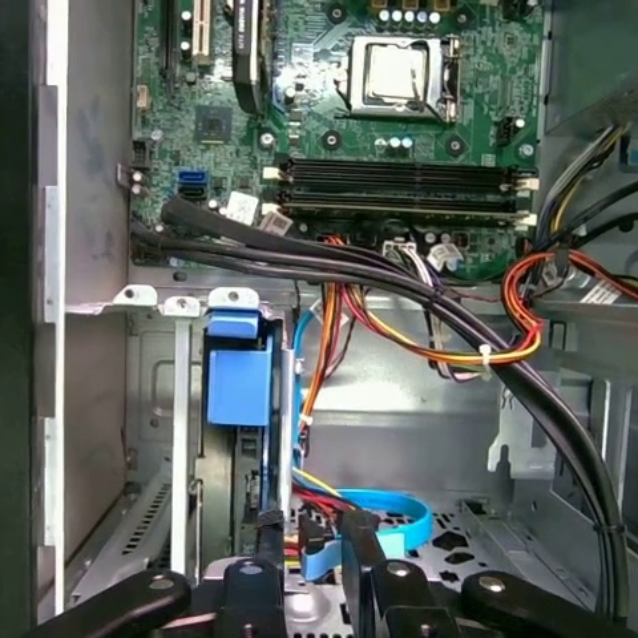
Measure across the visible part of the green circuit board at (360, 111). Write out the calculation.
Physical span ~ 24.4 cm
Edges: (133, 111), (537, 111)
Span in pixels = 537 - 133 = 404 px
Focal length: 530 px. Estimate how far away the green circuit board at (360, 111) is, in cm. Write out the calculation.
Distance from the camera = focal length * physical span / span in pixels = 530 * 24.4 / 404 = 32.0 cm
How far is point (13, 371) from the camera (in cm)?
16.6
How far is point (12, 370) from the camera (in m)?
0.166
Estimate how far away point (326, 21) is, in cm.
31.1
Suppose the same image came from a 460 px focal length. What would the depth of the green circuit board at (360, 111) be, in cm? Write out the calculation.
Distance from the camera = focal length * physical span / span in pixels = 460 * 24.4 / 404 = 27.8 cm
